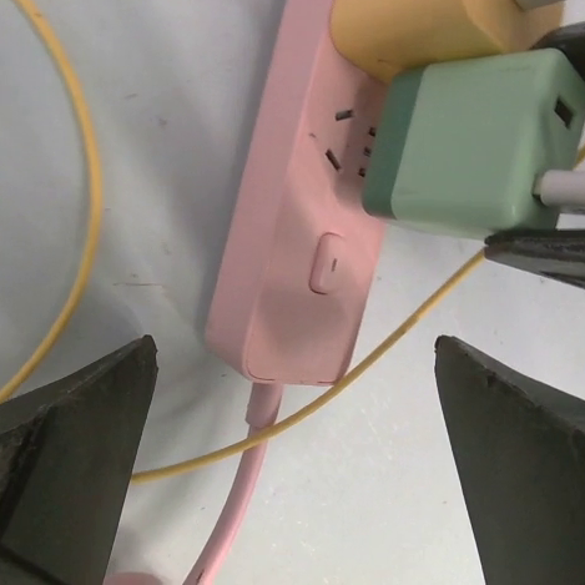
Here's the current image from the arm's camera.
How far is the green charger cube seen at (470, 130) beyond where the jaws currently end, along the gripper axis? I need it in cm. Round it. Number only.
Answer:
2
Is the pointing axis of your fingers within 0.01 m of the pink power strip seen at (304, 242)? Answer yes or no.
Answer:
no
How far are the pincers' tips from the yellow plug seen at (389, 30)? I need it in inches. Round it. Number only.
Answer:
4
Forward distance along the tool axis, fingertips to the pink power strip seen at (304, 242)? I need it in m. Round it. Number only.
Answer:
0.02
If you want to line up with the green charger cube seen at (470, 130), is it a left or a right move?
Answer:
right
